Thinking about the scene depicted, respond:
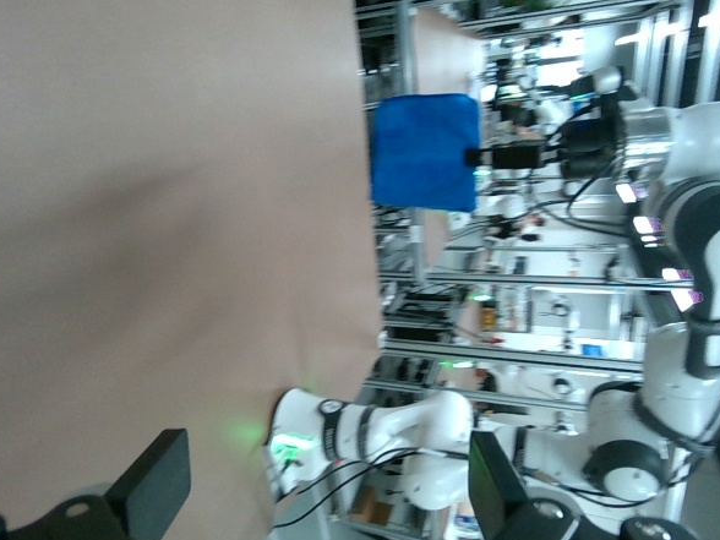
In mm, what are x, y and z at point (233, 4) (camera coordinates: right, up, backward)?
(-217, 455, -815)

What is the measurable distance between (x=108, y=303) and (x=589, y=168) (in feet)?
2.065

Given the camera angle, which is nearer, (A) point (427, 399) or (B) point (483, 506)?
(B) point (483, 506)

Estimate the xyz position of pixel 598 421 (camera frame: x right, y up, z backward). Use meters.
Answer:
(0.379, -0.241, -0.745)

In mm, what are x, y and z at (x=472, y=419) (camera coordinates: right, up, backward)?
(228, -304, -957)

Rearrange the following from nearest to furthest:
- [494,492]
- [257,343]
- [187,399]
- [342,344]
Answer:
[494,492], [187,399], [257,343], [342,344]

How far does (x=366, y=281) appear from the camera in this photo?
1.459 m

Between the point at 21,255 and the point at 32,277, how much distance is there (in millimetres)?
26

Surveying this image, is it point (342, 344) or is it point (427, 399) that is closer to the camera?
point (427, 399)

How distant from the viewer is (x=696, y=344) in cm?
58.5

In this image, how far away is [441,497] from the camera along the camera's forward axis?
0.860 m

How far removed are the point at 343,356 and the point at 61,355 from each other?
2.750 ft

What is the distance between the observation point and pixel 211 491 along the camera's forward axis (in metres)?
0.795

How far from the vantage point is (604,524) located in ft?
2.761

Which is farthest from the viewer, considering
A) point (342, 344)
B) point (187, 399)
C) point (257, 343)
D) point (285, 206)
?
point (342, 344)

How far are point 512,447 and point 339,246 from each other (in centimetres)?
64.4

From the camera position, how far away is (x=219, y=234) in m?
0.803

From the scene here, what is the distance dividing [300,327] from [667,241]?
0.736m

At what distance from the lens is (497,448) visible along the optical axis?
0.135 meters

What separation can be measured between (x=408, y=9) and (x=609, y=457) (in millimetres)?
1688

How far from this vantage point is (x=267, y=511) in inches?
37.95

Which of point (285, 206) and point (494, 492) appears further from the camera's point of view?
point (285, 206)

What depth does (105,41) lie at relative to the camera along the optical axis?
1.927ft
